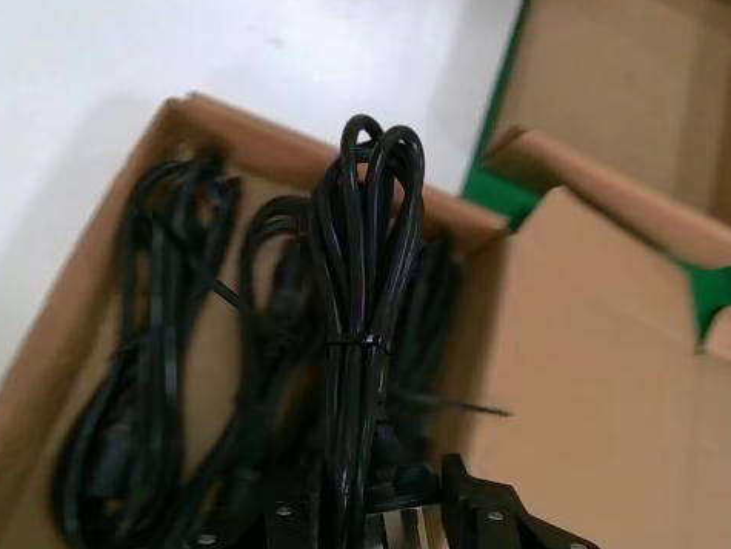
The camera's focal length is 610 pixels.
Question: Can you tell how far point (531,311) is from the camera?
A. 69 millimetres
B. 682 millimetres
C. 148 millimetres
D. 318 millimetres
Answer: D

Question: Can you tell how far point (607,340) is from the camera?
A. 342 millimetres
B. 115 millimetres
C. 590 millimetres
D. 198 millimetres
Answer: A

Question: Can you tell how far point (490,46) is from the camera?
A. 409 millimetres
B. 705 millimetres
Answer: A

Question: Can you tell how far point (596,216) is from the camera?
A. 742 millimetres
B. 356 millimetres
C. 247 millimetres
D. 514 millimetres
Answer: B

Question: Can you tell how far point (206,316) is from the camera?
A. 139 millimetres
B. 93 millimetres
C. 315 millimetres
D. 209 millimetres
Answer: C

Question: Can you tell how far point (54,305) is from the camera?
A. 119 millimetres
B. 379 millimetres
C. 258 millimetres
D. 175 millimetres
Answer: C

